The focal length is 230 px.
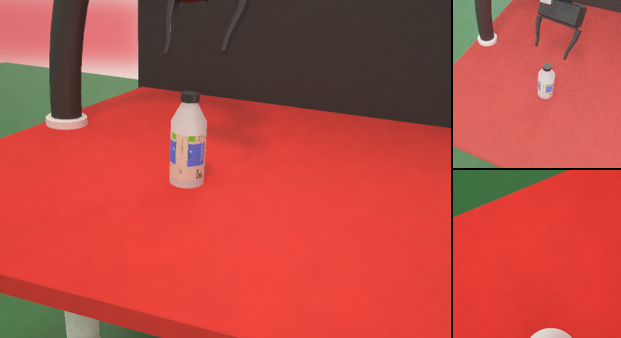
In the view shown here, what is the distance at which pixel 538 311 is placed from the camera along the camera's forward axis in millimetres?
362

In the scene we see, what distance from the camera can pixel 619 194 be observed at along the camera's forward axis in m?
0.432

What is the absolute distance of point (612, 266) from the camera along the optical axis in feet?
1.237

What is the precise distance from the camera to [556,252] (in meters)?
0.400

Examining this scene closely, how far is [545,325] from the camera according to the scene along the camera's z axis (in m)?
0.351

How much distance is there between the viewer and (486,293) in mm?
385

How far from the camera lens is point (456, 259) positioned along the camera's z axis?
1.374ft
